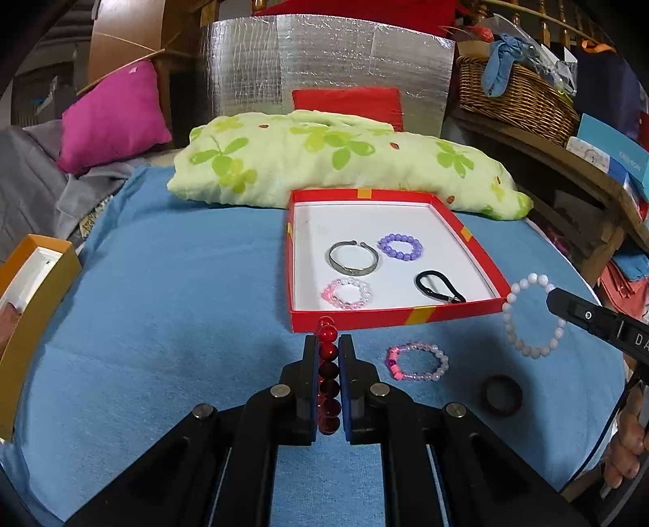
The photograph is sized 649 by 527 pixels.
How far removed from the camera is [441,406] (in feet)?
0.583

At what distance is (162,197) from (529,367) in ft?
2.187

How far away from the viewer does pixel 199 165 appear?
362mm

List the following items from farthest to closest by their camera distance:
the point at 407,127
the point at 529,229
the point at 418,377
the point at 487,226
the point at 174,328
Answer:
the point at 407,127
the point at 529,229
the point at 487,226
the point at 174,328
the point at 418,377

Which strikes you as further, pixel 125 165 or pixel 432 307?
pixel 125 165

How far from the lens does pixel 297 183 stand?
1.288 feet

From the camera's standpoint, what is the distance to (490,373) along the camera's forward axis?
0.197 m

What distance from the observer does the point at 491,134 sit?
62.2 centimetres

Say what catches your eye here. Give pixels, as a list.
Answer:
- silver foil panel (325,61)
- wicker basket (515,93)
- orange box (29,308)
- pink-white bead bracelet (347,293)
- silver bangle (354,258)
- dark red ring band (501,395)

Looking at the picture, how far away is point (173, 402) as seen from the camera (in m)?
0.167

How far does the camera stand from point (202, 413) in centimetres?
6.5

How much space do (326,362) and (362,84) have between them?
1.030 meters

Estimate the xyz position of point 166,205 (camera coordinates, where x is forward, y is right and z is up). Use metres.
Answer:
(0.422, -0.323, 0.151)

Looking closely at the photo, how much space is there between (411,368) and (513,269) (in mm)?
285

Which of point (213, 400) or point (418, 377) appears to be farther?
point (418, 377)

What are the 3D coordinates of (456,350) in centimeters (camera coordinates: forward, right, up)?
(22.0, 13.4, -7.3)

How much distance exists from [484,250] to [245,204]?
394mm

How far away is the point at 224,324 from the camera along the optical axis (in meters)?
0.235
